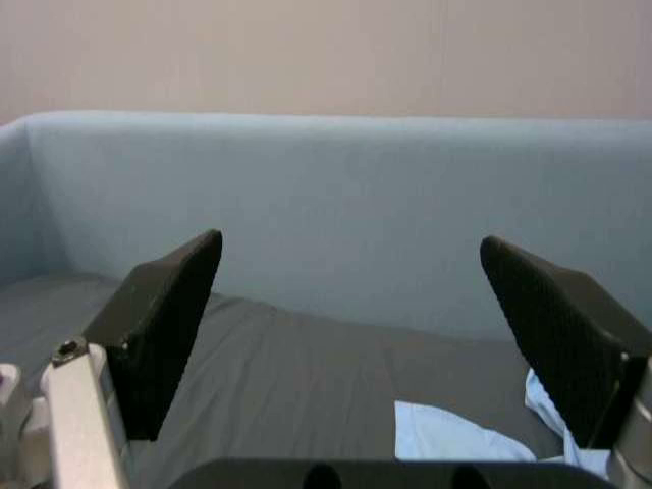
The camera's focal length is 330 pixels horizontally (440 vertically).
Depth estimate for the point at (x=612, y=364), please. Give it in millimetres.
about 73 mm
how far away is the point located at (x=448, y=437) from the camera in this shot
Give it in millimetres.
about 439 mm
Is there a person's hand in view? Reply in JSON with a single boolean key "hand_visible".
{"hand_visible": false}
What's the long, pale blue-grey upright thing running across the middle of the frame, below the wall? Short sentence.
It looks like a padded, fabric-covered side or backrest, as on a bed or sofa.
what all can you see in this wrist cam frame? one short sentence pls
A light blue fabric piece on a dark grey sheet, a padded blue-grey side behind it, a plain beige wall, and the gripper's two black fingers.
